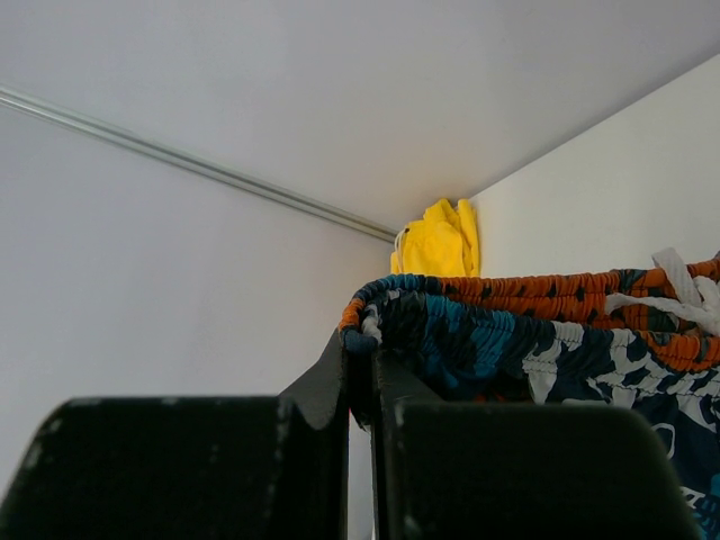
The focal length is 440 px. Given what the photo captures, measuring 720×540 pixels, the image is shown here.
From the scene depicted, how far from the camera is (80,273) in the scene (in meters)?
0.819

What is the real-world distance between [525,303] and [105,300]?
2.810 feet

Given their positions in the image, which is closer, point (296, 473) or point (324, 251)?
point (296, 473)

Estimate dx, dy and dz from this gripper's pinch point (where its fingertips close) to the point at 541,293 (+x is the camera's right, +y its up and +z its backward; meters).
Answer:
(0.069, 0.012, -0.013)

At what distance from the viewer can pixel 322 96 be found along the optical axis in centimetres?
71.2

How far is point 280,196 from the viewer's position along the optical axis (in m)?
1.023

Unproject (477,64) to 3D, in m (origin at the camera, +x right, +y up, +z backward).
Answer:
(0.168, 0.304, -0.614)

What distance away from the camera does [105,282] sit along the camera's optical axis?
0.835 m

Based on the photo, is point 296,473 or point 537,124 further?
point 537,124

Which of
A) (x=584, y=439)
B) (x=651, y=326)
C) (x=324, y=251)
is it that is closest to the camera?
(x=584, y=439)

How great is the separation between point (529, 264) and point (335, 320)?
47.9 centimetres

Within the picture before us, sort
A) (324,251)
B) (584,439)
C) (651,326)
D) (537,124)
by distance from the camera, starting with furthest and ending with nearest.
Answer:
1. (324,251)
2. (537,124)
3. (651,326)
4. (584,439)

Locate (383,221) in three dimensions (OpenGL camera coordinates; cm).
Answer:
(6.1, 14.6, -110.4)

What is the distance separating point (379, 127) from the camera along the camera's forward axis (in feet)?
2.519

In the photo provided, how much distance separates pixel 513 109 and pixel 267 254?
0.586 meters

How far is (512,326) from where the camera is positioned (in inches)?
5.75

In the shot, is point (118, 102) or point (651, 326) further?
point (118, 102)

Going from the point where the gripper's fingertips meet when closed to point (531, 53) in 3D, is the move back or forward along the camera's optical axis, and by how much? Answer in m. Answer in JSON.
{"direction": "forward", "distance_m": 0.437}

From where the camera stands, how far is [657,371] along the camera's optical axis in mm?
169

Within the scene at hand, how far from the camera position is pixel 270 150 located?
87.6cm

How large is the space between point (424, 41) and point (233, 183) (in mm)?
547

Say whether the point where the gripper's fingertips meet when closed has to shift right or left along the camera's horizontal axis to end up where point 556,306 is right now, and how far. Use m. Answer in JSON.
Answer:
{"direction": "right", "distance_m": 0.075}

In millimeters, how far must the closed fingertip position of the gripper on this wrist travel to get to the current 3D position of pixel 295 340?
857

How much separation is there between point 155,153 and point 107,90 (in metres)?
0.165

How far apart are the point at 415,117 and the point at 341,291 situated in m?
0.473

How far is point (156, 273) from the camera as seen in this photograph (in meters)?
0.880

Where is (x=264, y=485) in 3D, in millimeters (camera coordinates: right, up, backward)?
(-7, -15, -32)
